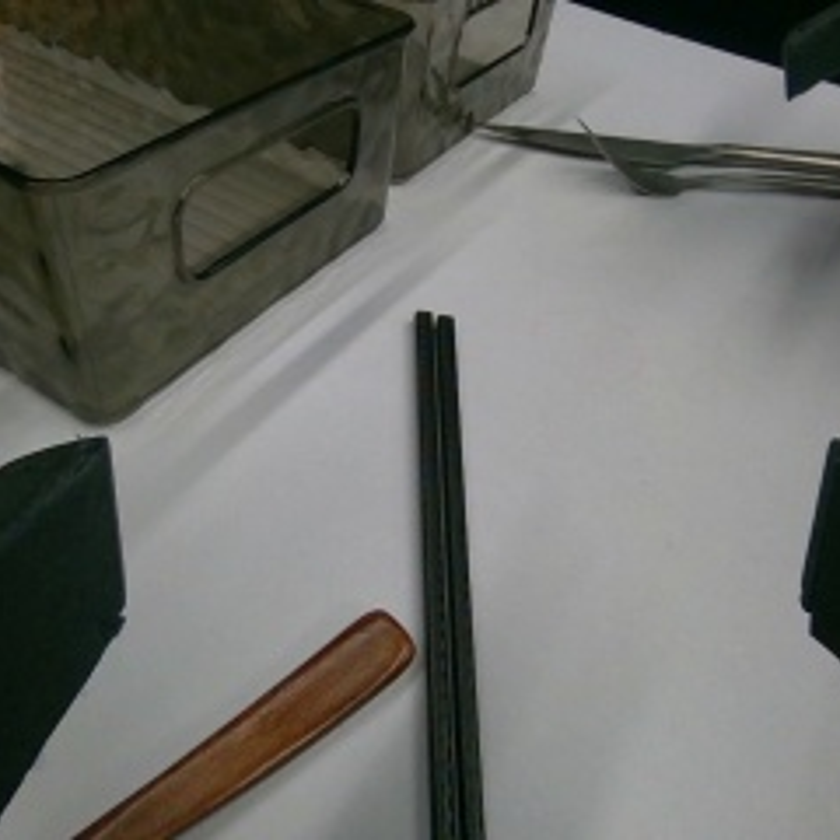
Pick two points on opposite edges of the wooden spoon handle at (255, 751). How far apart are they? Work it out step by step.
Actual span ~ 1.4 cm
Edges: (231, 720), (272, 773)
Apparent span = sqrt((272 - 231)**2 + (773 - 720)**2) = 67 px
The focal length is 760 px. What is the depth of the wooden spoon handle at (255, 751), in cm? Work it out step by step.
Distance = focal length * actual span / apparent span = 760 * 1.4 / 67 = 15.9 cm
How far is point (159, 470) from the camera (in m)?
0.211
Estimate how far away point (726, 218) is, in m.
0.344
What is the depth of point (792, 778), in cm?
17.3
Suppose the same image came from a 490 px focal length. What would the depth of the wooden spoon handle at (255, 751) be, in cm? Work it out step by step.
Distance = focal length * actual span / apparent span = 490 * 1.4 / 67 = 10.2 cm
